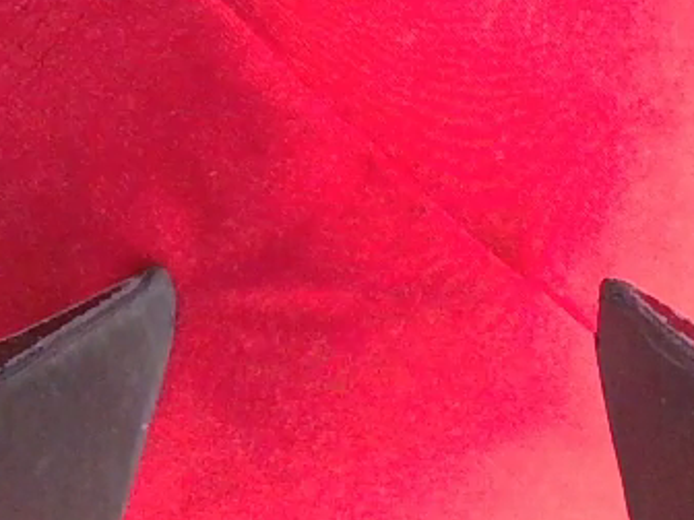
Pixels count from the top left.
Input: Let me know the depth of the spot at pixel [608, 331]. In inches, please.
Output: 5.5in
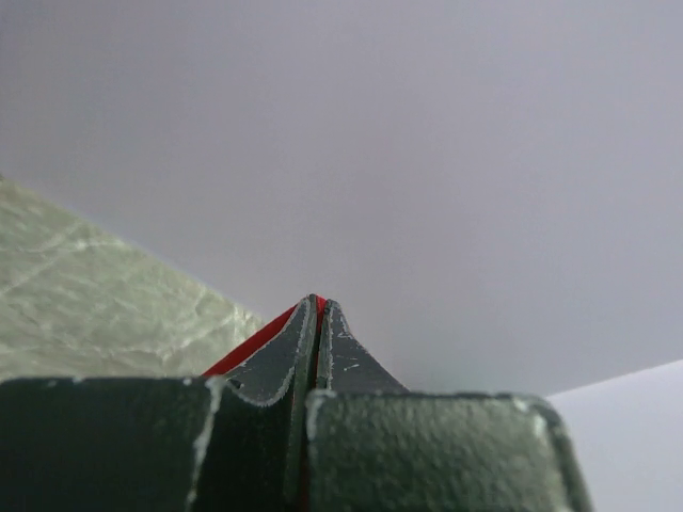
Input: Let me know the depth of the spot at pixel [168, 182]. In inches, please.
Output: 24.2in
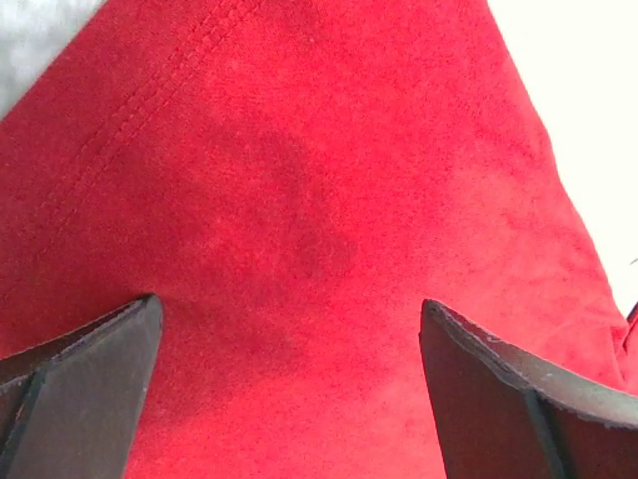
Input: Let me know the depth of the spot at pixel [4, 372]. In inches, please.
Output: 3.3in
